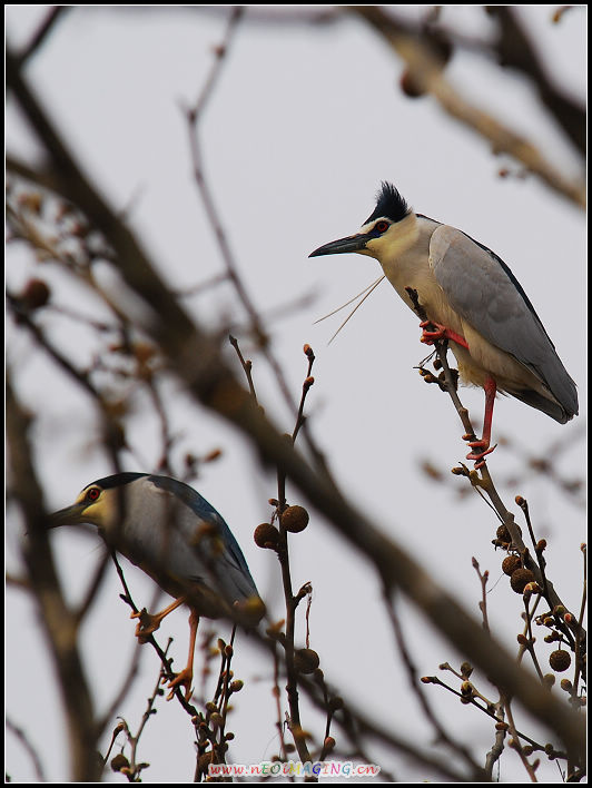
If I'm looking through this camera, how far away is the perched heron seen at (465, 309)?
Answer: 175 cm
